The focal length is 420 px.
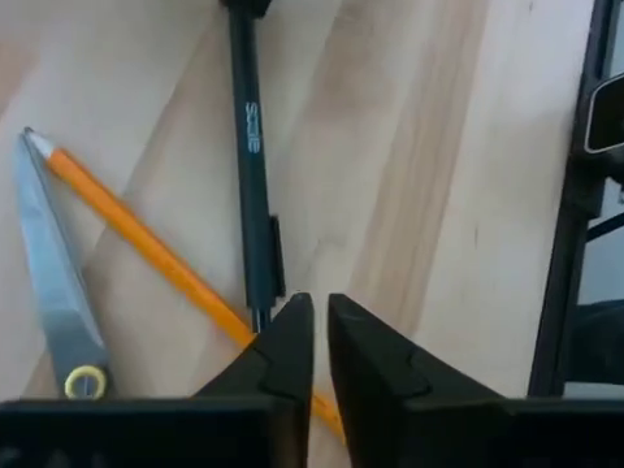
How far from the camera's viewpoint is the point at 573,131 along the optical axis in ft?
0.80

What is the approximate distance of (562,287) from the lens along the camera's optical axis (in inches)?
8.59

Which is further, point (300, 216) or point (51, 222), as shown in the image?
point (300, 216)

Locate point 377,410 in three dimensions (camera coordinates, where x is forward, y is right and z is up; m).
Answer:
(0.066, 0.010, -0.028)

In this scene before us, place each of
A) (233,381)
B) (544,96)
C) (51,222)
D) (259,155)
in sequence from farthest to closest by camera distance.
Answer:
1. (544,96)
2. (259,155)
3. (51,222)
4. (233,381)

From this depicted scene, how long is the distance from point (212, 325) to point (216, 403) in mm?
118

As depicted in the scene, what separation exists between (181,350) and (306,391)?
0.306ft

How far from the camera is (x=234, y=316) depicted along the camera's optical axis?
0.481ft

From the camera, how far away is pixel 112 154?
0.14m

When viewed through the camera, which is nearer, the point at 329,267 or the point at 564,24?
the point at 329,267

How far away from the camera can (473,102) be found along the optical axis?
220mm

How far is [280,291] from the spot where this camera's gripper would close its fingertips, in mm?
50

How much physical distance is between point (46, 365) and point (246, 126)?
107mm

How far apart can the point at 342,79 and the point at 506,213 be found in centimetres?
10.5

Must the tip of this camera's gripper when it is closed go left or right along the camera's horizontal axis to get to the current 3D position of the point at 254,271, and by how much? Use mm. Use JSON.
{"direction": "left", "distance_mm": 24}

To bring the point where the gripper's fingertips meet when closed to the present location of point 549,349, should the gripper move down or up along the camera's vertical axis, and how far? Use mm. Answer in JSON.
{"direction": "down", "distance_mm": 35}

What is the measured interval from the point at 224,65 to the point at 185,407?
159mm

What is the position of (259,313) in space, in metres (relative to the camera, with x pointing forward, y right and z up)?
(0.151, -0.019, -0.029)

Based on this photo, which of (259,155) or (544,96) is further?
(544,96)

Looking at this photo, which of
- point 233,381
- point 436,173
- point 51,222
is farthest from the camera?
point 436,173

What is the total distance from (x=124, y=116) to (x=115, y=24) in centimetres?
3.8

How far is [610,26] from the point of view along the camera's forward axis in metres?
0.27

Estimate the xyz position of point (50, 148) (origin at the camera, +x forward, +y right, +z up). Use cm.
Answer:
(13.3, -8.7, 2.8)

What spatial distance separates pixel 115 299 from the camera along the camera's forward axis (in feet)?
0.45

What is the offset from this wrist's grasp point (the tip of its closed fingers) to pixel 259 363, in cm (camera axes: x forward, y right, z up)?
(-4.2, -1.1, -0.1)

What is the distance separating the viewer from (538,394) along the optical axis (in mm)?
200

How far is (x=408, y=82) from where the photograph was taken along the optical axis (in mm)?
205
